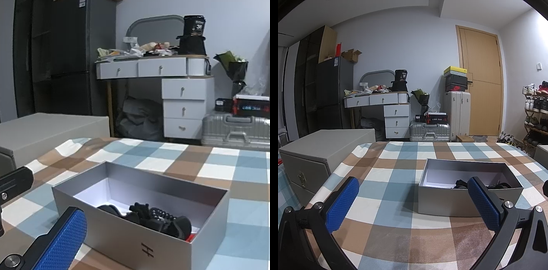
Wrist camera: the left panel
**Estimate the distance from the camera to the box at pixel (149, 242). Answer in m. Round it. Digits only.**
0.2

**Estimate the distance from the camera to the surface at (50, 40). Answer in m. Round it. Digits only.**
2.2

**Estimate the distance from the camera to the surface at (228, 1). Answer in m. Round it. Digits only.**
1.7

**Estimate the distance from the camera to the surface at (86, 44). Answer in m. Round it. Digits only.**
2.0

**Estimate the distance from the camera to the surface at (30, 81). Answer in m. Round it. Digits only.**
2.5

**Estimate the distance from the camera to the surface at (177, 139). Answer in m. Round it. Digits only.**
1.9

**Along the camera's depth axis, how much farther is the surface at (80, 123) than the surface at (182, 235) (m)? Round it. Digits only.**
0.5

